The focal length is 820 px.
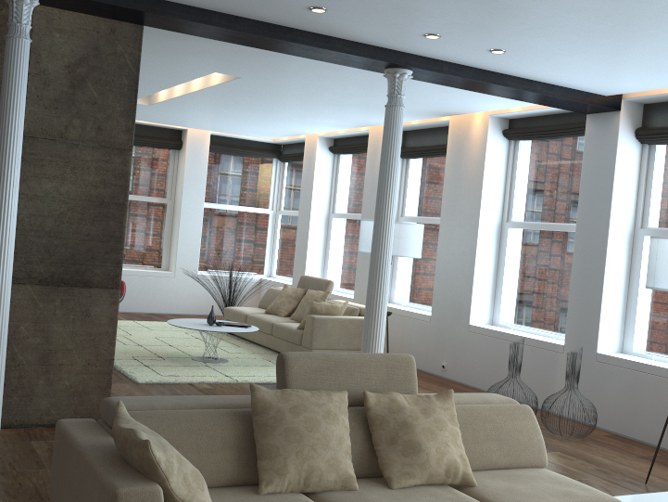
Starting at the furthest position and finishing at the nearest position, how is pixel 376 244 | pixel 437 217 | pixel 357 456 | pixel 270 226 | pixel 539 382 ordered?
1. pixel 270 226
2. pixel 437 217
3. pixel 539 382
4. pixel 376 244
5. pixel 357 456

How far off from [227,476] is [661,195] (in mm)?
5559

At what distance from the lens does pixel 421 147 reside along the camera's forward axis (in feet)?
35.1

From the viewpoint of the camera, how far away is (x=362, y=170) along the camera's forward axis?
12.1 metres

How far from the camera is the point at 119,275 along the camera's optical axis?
230 inches

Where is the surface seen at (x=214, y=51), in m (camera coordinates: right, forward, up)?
(-1.02, 6.97, 1.71)

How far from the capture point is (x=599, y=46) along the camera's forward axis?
5828 mm

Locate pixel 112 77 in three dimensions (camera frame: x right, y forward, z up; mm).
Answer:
(-1570, 5729, 1230)

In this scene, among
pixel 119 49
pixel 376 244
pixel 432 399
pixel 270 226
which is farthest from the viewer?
pixel 270 226

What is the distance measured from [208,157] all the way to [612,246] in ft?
25.3

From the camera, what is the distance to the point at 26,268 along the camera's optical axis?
217 inches

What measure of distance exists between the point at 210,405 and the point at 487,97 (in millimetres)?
5303

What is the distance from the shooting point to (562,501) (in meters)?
3.97

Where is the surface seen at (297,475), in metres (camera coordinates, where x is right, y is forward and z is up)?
(-0.16, 3.61, -0.98)

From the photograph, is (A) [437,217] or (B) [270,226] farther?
(B) [270,226]

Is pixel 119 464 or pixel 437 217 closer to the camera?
pixel 119 464

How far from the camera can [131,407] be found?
3596 mm

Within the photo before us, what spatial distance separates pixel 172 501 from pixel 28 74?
11.7 ft

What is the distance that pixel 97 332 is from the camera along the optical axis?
5.80 m

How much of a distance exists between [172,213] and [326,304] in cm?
484

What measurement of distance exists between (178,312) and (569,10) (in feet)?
30.9

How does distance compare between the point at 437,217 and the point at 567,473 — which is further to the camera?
the point at 437,217

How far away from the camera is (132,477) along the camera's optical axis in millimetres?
2954
